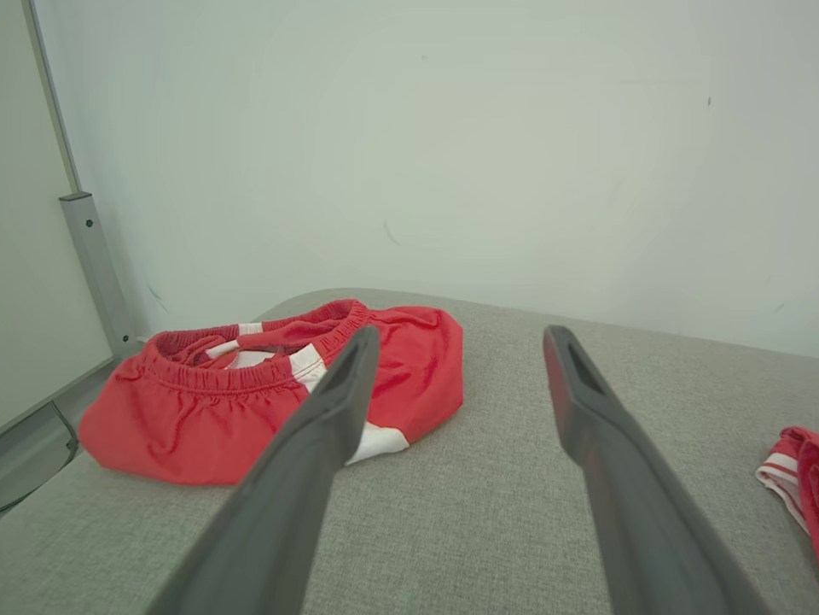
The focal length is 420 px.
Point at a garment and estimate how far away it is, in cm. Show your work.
Position in the image: (185, 417)
Endpoints: (80, 429), (461, 360)
Apparent size = sqrt((461 - 80)^2 + (429 - 360)^2) = 387 px
Actual size ≈ 22.4 cm
Depth = focal length * actual size / apparent size = 420 * 22.4 / 387 = 24.3 cm
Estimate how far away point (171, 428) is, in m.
0.24
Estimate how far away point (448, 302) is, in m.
0.45
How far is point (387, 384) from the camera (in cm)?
26.4
